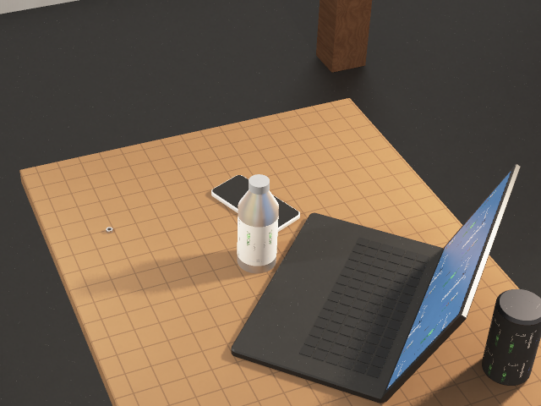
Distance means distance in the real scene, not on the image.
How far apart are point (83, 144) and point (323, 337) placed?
6.964ft

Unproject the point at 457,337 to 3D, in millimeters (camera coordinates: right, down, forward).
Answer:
(262, 188, 1457)

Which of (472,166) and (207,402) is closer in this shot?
(207,402)

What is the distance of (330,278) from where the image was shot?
60.02 inches

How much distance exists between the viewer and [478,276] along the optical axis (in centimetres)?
127.0

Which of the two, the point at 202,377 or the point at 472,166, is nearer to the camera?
the point at 202,377

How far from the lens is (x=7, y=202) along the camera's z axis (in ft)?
10.351

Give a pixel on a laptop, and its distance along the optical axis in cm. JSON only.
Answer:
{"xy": [368, 300], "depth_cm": 149.1}

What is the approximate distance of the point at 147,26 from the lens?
4.019 meters

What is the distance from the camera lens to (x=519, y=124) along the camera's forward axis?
3.575 metres

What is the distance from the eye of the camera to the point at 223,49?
390.4 cm

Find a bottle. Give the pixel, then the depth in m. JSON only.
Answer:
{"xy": [257, 227], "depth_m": 1.489}

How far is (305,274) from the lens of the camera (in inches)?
60.23

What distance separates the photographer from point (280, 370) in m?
1.393

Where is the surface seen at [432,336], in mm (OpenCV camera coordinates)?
(200, 164, 1286)

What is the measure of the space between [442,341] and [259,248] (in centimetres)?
36.0

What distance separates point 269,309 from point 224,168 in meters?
0.352

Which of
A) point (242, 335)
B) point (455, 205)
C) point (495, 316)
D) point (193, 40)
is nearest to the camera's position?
point (495, 316)

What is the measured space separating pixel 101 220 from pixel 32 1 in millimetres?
2672
